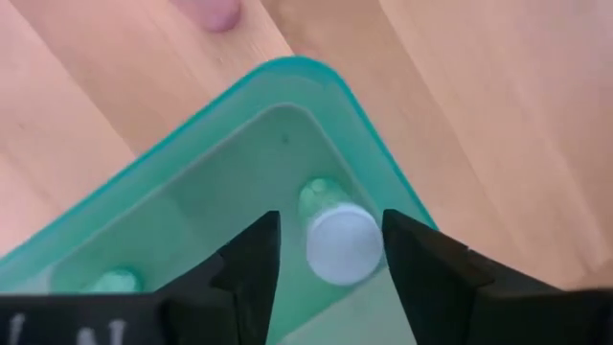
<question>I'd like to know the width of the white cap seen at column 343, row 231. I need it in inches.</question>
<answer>About 1.0 in</answer>
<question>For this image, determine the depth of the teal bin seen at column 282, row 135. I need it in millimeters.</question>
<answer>About 157 mm</answer>
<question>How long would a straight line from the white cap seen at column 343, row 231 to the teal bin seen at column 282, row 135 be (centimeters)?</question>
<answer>About 7.4 cm</answer>
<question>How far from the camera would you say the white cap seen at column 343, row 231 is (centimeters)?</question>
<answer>About 9.8 cm</answer>
